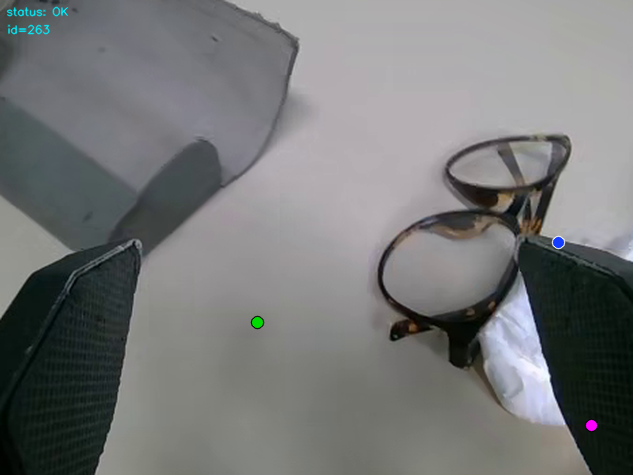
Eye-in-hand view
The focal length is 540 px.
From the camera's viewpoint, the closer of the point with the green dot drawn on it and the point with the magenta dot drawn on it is the point with the magenta dot drawn on it.
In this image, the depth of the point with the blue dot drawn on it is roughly 96 mm.
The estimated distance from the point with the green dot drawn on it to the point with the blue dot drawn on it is 105 mm.
